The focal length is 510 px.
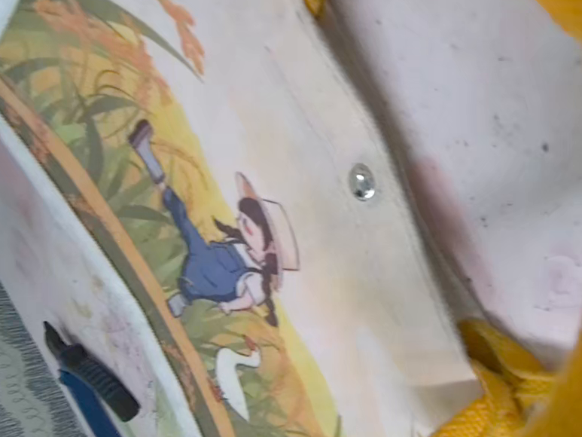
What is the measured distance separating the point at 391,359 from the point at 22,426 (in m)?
0.658

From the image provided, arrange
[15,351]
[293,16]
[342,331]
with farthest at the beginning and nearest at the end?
[15,351], [342,331], [293,16]

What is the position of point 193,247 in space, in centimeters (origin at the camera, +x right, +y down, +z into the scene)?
(-4.6, 1.4, 28.6)

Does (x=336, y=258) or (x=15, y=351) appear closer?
(x=336, y=258)

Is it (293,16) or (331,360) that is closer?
(293,16)

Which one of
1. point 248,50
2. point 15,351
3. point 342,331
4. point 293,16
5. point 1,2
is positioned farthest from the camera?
point 15,351

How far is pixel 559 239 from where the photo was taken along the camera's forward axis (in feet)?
0.440

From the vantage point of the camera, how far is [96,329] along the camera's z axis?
0.504 m

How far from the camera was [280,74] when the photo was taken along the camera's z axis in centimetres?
18.7

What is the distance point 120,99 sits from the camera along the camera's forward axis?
27.0 centimetres

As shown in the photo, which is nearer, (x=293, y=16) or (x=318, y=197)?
(x=293, y=16)

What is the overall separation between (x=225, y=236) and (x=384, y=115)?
0.380ft

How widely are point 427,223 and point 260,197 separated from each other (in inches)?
3.21

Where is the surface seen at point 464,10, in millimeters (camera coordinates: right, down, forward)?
(49, -55, 136)

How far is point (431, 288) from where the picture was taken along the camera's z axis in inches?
6.57

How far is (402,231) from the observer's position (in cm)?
16.8

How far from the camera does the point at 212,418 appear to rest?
0.339 metres

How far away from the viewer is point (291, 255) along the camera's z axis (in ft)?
0.751

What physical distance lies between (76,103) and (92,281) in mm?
202

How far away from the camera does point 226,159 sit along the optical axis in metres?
0.235

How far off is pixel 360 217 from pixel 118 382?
400mm

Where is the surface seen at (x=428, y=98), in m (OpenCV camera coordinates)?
(0.044, -0.035, 0.155)
